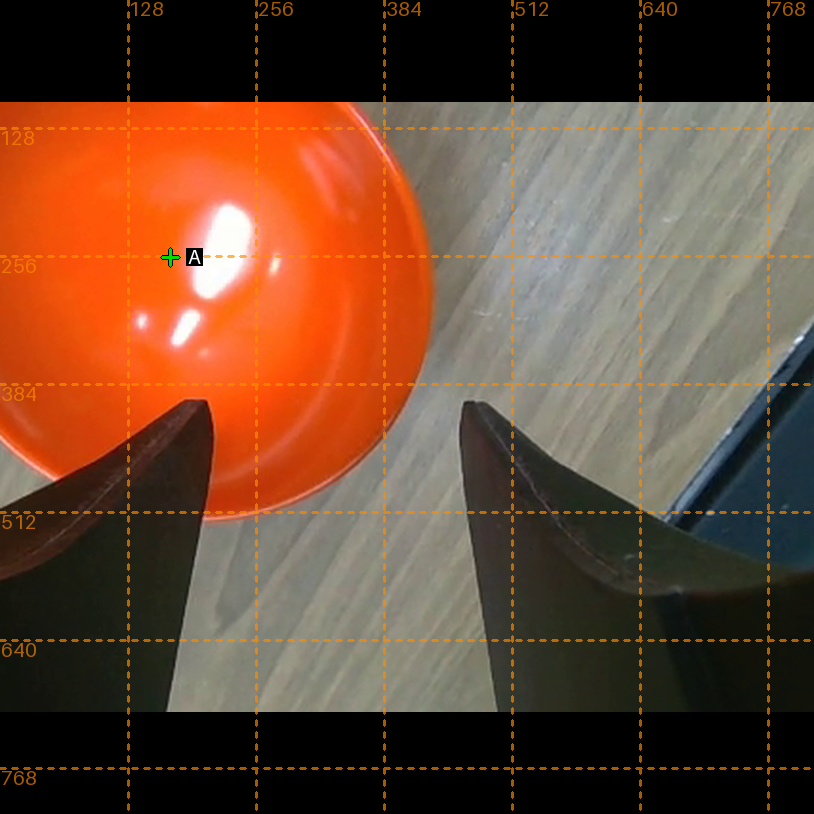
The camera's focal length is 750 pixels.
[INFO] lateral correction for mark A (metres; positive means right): -0.045
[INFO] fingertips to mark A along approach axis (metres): 0.059
